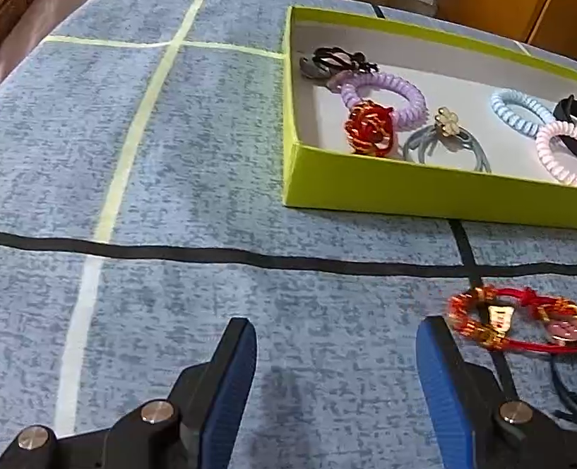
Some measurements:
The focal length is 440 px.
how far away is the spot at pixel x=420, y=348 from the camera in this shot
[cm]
11.6 cm or so.
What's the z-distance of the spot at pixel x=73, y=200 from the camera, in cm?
The spot at pixel x=73, y=200 sits about 16.9 cm away.
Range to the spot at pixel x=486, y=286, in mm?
The depth is 172 mm.
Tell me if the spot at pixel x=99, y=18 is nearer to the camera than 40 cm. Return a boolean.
True
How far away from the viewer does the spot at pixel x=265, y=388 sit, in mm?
135 mm or so.
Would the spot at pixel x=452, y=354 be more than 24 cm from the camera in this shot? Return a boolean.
False
